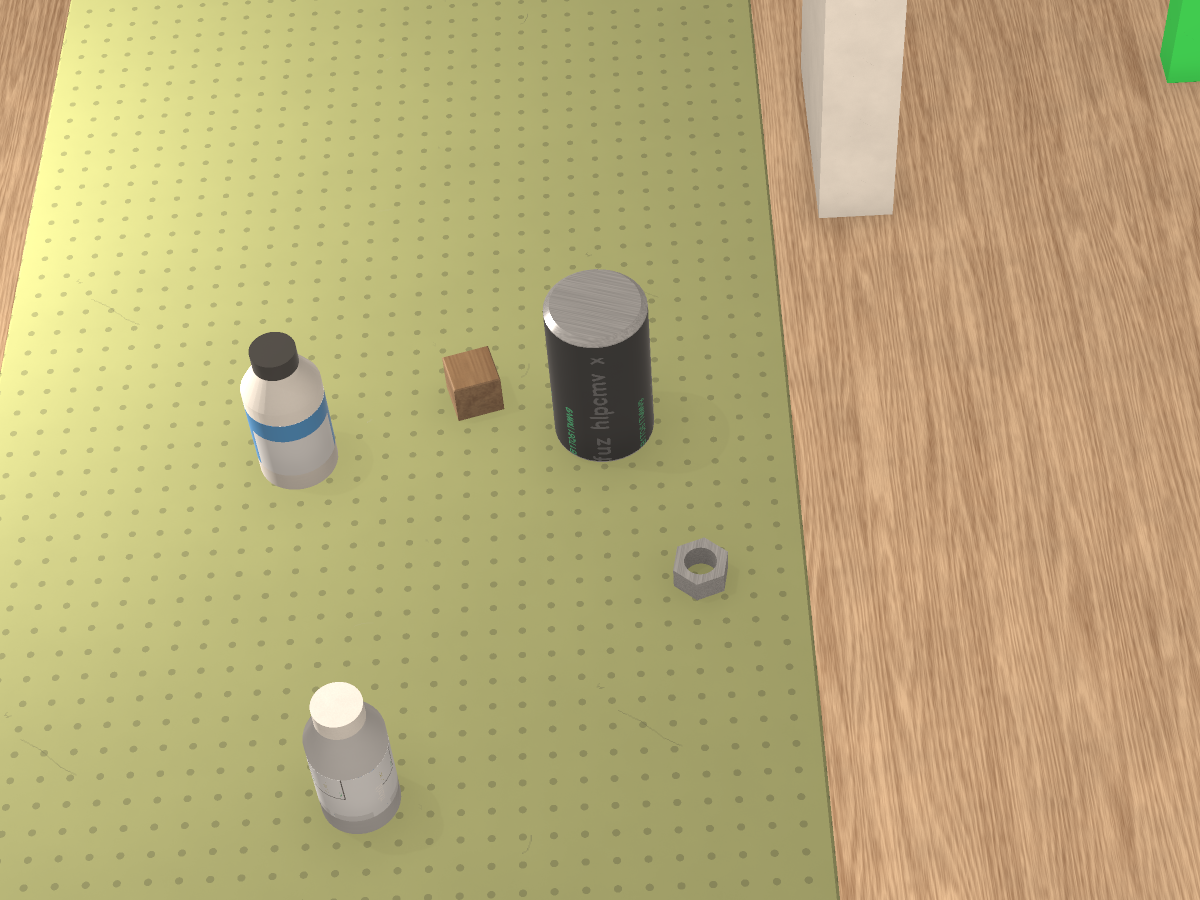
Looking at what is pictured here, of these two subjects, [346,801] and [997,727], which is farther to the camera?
[997,727]

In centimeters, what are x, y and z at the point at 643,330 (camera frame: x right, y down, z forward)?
(2.7, -7.5, 141.5)

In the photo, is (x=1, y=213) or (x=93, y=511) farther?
(x=1, y=213)

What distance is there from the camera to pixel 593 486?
4.857 ft

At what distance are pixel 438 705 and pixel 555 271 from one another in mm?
366

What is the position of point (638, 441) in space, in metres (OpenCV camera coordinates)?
(0.025, -0.006, 1.486)

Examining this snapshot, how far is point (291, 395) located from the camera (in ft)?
4.69

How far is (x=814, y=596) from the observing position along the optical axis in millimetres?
2270

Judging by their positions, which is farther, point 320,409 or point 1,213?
point 1,213

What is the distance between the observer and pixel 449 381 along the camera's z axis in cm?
150.9

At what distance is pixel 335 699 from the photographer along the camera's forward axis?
4.148ft

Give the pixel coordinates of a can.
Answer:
[599, 364]

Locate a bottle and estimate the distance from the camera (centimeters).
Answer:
(288, 414), 143.3 centimeters

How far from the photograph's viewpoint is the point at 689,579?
4.622 feet

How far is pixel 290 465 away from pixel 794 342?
110.0 centimetres

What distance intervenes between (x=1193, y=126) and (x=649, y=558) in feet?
4.79

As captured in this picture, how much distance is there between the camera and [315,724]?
49.65 inches

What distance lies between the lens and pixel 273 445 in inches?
57.38

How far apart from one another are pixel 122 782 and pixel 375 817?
161mm
